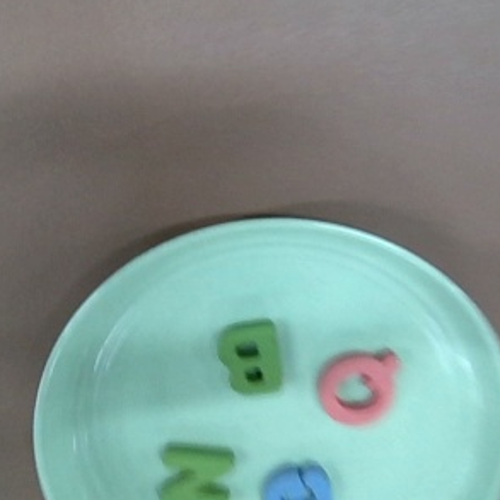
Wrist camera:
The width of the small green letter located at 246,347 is 2.4 cm.
